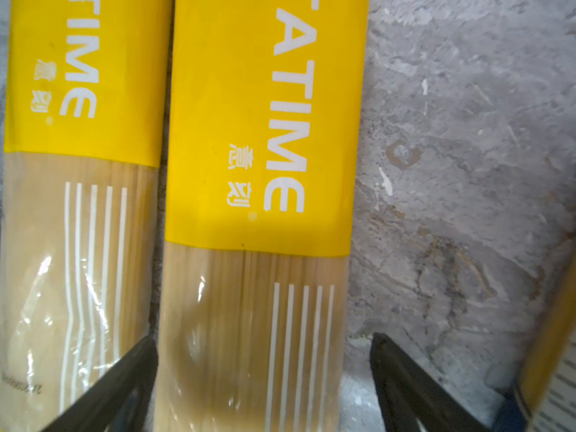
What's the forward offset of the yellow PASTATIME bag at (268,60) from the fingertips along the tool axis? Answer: About 1.7 inches.
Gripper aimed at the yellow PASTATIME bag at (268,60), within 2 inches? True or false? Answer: False.
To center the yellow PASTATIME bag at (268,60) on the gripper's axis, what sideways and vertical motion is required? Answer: 0.2 inches to the right and 3.7 inches up.
